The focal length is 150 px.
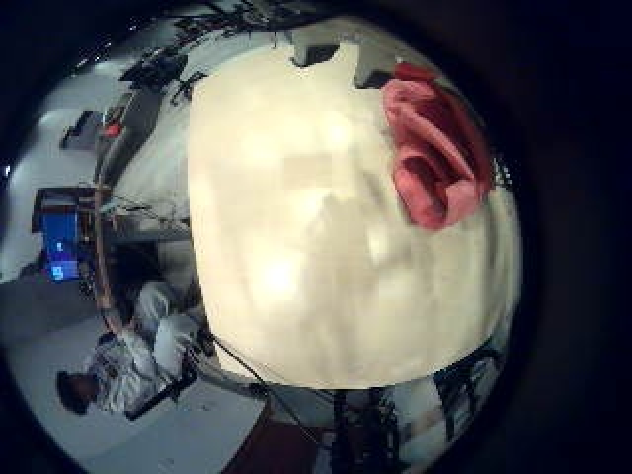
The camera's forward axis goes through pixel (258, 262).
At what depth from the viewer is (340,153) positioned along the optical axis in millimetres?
145

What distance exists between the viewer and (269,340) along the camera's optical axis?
226 mm

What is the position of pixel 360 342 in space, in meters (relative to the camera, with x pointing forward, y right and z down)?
(0.167, 0.145, 0.113)

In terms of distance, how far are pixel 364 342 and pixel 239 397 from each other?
5.555ft

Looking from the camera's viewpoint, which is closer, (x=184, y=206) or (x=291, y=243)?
(x=291, y=243)

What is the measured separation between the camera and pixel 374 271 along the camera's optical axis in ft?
0.499

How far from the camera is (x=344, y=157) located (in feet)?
0.474

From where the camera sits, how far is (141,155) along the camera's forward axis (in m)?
1.600

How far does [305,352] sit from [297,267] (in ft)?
0.447

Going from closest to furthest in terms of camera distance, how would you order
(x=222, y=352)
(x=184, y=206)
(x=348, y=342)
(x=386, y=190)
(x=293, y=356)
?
(x=386, y=190) → (x=348, y=342) → (x=293, y=356) → (x=222, y=352) → (x=184, y=206)

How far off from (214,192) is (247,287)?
168 mm

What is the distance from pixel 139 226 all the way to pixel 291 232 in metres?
2.294

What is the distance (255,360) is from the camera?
9.63 inches

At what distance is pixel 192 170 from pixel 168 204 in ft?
4.674

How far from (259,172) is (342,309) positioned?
221 millimetres

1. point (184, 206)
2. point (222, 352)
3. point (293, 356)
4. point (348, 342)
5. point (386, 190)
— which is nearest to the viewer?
point (386, 190)

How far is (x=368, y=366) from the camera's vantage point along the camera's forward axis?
0.534ft

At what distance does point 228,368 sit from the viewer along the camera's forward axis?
0.925 feet

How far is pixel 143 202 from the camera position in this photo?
62.38 inches

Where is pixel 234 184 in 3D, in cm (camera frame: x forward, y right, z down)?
(21.3, -3.8, -12.3)

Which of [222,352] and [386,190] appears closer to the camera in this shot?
[386,190]

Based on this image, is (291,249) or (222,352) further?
(222,352)

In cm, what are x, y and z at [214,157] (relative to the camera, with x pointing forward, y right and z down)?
(22.2, -7.8, -18.9)
